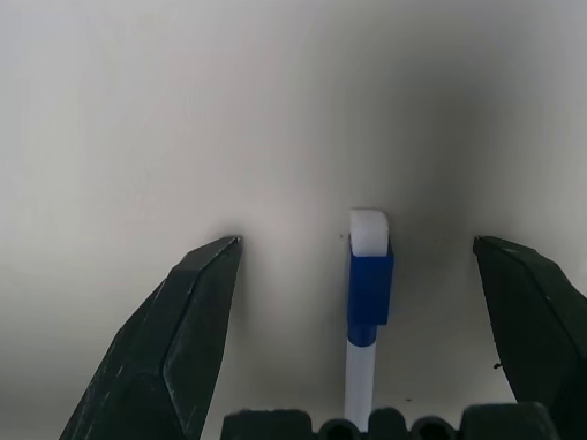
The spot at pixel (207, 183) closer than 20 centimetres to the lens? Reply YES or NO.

YES

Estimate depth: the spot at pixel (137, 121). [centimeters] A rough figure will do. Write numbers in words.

Eleven centimetres

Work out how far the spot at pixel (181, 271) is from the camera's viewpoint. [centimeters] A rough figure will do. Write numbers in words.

Ten centimetres

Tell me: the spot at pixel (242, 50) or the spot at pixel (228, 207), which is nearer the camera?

The spot at pixel (242, 50)

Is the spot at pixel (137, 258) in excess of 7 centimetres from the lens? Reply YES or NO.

YES

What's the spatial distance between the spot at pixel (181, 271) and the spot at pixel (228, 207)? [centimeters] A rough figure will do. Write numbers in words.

Three centimetres

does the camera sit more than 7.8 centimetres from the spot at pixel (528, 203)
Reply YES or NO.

YES

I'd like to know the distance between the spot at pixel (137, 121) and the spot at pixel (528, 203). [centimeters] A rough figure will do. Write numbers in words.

Ten centimetres

